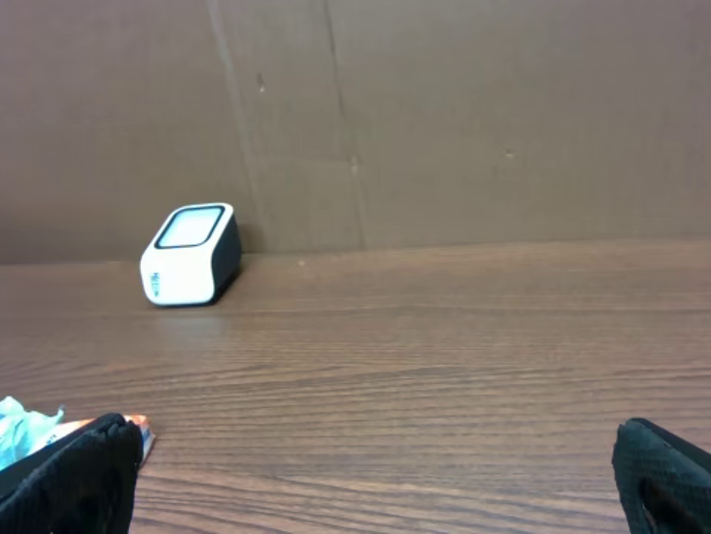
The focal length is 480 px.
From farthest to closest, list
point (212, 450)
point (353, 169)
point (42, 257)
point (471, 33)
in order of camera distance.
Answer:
point (42, 257) > point (353, 169) > point (471, 33) > point (212, 450)

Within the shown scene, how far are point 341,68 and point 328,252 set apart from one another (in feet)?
0.773

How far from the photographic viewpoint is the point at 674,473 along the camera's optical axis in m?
0.073

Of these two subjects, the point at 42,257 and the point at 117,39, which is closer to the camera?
the point at 117,39

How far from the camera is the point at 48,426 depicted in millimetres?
384

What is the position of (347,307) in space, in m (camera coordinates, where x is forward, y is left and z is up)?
(0.521, 0.008, -0.044)

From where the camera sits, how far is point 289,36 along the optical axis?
56.3 centimetres

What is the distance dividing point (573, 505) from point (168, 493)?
0.855 feet

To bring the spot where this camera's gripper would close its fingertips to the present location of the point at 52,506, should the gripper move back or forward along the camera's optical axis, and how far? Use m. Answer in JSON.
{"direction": "back", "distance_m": 0.022}

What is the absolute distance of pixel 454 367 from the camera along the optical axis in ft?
1.311

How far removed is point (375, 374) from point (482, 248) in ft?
0.873

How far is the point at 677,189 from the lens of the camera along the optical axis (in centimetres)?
52.6

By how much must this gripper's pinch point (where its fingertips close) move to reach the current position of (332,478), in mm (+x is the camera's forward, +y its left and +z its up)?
(224, 21, -105)

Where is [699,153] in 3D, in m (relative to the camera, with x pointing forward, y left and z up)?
(0.504, -0.382, 0.126)

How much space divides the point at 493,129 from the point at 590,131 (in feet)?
0.351

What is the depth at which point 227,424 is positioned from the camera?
383mm

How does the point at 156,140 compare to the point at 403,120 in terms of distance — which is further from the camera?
the point at 156,140

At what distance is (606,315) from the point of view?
0.429 m

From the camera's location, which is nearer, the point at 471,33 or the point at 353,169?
the point at 471,33

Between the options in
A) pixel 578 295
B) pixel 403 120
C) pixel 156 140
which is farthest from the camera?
pixel 156 140

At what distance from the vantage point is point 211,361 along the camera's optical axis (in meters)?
0.467

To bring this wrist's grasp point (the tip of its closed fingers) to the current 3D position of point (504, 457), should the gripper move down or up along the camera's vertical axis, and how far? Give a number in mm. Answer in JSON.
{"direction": "down", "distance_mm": 90}

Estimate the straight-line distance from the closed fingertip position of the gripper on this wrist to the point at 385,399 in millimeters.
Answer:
292

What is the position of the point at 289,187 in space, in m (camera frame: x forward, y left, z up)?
(0.650, 0.087, 0.106)

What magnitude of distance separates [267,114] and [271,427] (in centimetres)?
39.8

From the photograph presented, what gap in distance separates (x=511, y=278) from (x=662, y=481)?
462mm

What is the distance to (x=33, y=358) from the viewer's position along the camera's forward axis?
0.529m
